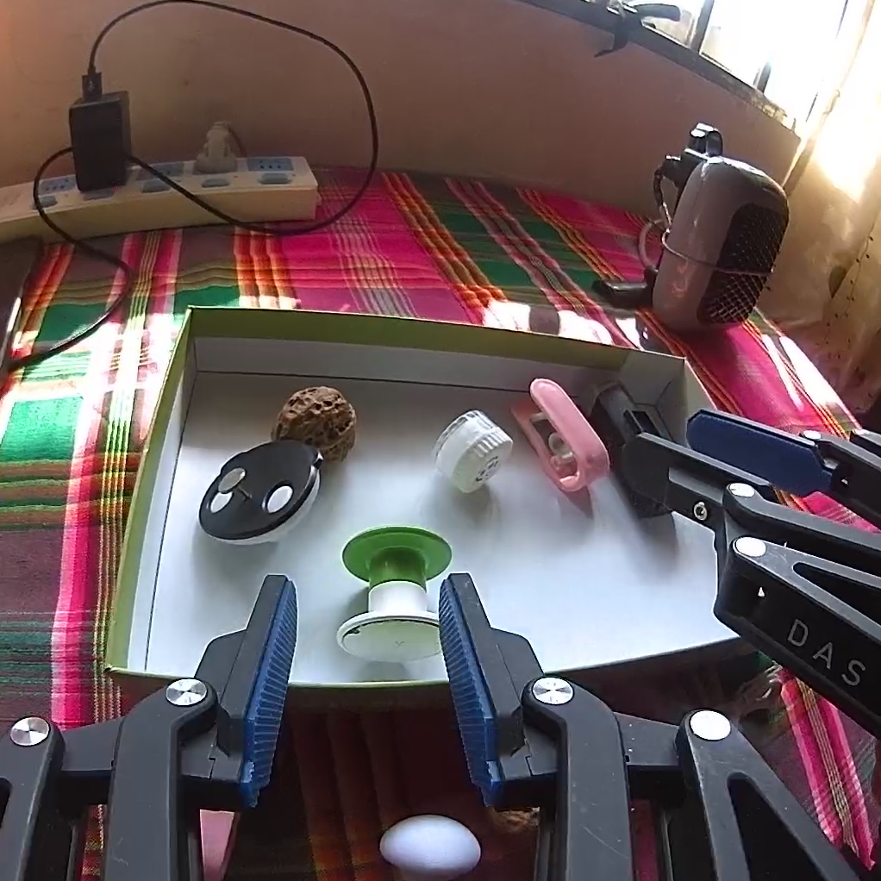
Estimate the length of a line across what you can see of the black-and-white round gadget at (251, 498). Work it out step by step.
True size ≈ 4.2 cm
Endpoints: (213, 537), (306, 445)
Apparent size = sqrt((306 - 213)^2 + (537 - 445)^2) = 131 px
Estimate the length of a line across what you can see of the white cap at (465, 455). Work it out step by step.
True size ≈ 2.7 cm
Endpoints: (444, 478), (496, 424)
Apparent size = sqrt((496 - 444)^2 + (478 - 424)^2) = 75 px
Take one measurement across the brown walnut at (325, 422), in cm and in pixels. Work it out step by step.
True size ≈ 2.8 cm
Endpoints: (284, 403), (355, 436)
Apparent size = sqrt((355 - 284)^2 + (436 - 403)^2) = 78 px
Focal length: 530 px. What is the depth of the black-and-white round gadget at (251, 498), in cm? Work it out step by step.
Distance from the camera = focal length * true size / apparent size = 530 * 4.2 / 131 = 17.0 cm
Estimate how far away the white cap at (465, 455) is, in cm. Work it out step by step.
Distance from the camera = focal length * true size / apparent size = 530 * 2.7 / 75 = 19.1 cm
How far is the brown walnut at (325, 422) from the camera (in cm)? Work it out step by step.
Distance from the camera = focal length * true size / apparent size = 530 * 2.8 / 78 = 19.0 cm
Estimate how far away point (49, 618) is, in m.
0.15
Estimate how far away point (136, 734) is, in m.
0.07
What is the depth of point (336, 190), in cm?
39.0
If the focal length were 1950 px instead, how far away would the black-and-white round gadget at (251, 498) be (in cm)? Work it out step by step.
Distance from the camera = focal length * true size / apparent size = 1950 * 4.2 / 131 = 62.5 cm
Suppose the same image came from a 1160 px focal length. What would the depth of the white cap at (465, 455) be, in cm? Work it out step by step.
Distance from the camera = focal length * true size / apparent size = 1160 * 2.7 / 75 = 41.8 cm
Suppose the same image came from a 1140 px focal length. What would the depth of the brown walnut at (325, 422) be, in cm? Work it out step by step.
Distance from the camera = focal length * true size / apparent size = 1140 * 2.8 / 78 = 40.9 cm
